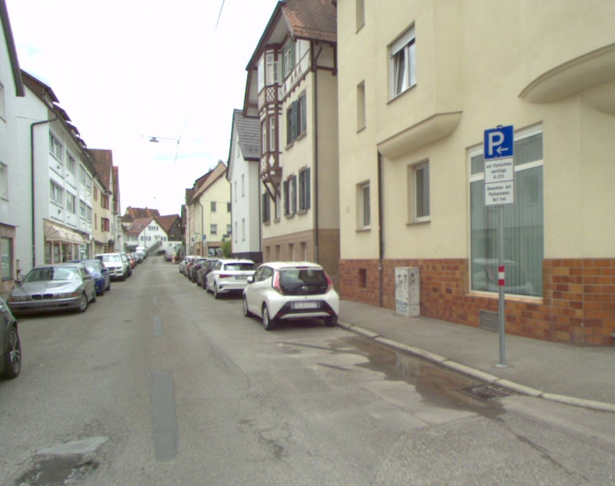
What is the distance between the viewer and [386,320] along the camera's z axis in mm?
10801

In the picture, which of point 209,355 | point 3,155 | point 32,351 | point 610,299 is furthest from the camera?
point 3,155

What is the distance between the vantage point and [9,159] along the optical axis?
816 inches

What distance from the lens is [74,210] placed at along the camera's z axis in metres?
35.0

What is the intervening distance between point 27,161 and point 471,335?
25.9 meters

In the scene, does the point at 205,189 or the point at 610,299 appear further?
the point at 205,189

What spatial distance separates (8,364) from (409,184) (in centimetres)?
855

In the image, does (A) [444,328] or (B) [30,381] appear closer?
(B) [30,381]

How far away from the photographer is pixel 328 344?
894 centimetres

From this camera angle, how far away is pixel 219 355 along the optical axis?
8.06 metres

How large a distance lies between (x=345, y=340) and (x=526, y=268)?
384cm

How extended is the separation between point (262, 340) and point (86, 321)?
5.99 meters

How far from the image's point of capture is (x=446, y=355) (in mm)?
7198

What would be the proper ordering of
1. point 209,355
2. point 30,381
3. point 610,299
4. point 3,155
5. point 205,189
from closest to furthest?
point 610,299, point 30,381, point 209,355, point 3,155, point 205,189

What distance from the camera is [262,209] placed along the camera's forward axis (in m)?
29.9

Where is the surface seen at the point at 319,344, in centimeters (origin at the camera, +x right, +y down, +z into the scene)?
(28, 202, 900)

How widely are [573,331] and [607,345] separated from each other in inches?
18.9

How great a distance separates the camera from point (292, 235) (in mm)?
20977

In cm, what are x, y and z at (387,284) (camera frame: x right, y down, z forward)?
(219, 112, 1193)

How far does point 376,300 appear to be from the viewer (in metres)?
12.6

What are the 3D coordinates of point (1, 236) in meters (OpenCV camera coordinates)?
(-12.04, -0.23, 19.70)

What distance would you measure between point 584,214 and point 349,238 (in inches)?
345

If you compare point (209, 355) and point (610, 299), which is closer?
point (610, 299)
